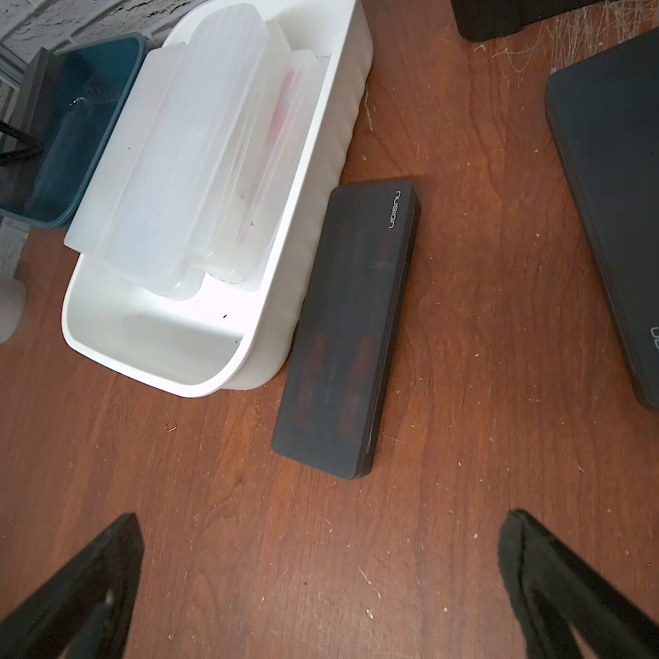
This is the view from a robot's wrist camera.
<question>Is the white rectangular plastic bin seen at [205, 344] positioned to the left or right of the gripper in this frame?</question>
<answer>The answer is left.</answer>
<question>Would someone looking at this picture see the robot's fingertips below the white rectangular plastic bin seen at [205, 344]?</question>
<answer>Yes.</answer>
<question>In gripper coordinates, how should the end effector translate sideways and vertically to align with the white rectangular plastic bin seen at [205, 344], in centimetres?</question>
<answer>Go 11.2 cm left and 8.1 cm down.</answer>
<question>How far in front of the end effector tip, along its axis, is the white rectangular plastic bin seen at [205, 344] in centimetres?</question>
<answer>About 23.4 cm along the axis.</answer>
